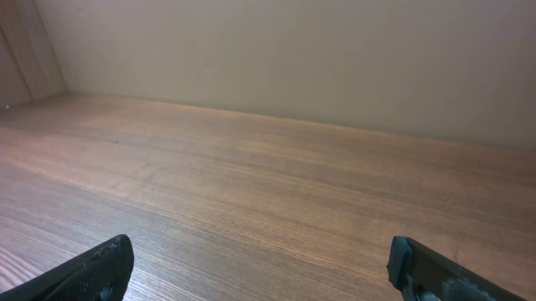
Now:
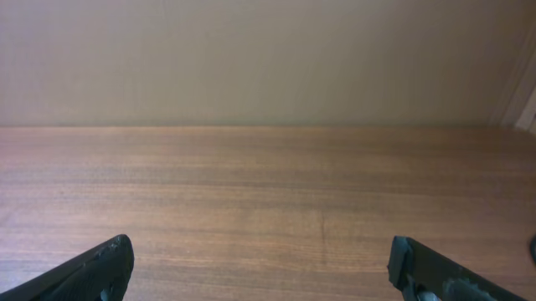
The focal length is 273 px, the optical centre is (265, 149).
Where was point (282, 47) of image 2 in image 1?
[420, 47]
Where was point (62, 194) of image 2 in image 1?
[191, 165]
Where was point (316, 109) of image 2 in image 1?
[445, 121]
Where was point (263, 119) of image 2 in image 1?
[380, 123]
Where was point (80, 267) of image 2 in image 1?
on the gripper
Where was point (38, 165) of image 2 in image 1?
[173, 136]
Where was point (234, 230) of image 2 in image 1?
[352, 235]
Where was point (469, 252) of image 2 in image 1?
out of view
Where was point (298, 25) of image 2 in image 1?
[446, 24]
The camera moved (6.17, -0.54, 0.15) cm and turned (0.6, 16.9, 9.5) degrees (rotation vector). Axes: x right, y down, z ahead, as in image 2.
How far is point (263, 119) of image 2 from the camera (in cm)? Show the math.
In image 1: (380, 123)
Lens distortion: small
Without the rotation = (380, 123) rotated by (-0.6, -16.9, -9.5) degrees = (289, 117)
Parallax in x = 289 - 263 = 26 px
Pixels from centre = 289 - 265 = 24 px
Depth = (focal length · move right - pixels from centre · move ahead) / parallax = (273 · 6.17 - 24 · 0.15) / 26 = (1684.41 - 3.6) / 26 = 1680.81 / 26 = 64.6 cm
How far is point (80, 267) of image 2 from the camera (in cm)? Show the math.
In image 1: it moves with the camera, so can't triangulate
Depth ≈ 6.9 cm
